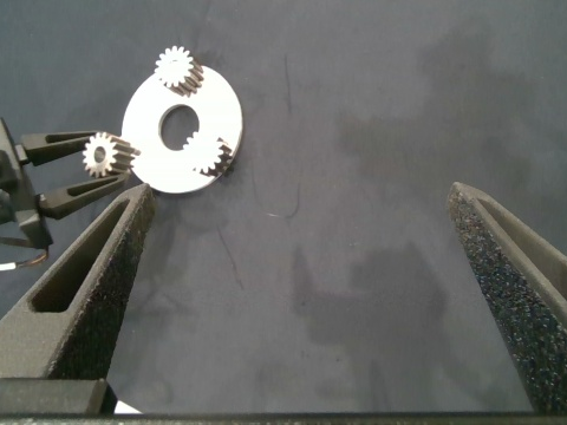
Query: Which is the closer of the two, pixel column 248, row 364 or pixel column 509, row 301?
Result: pixel column 509, row 301
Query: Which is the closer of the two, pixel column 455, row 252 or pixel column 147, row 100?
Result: pixel column 455, row 252
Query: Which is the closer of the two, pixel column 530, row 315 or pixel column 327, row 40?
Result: pixel column 530, row 315
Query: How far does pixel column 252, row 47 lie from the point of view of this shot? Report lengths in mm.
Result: 390
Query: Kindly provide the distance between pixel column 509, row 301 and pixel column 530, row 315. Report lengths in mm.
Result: 8
